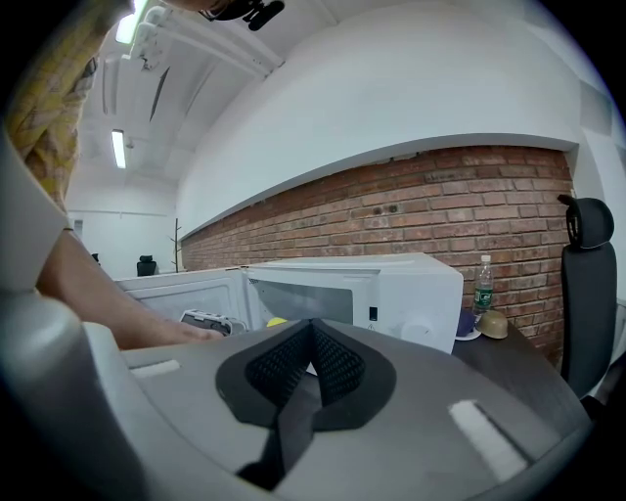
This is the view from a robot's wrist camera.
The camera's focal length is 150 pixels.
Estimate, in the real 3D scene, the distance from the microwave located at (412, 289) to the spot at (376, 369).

5 inches.

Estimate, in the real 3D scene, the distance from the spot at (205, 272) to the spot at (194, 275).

1 inch.

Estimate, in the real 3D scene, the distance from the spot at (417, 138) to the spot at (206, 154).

95 inches.

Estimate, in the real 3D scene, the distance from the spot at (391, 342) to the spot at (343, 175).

31 inches.

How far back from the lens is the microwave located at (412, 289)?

6 inches.

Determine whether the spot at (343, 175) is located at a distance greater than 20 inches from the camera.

Yes.

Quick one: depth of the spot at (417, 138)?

16 inches.

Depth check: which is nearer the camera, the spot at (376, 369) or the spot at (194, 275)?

The spot at (376, 369).

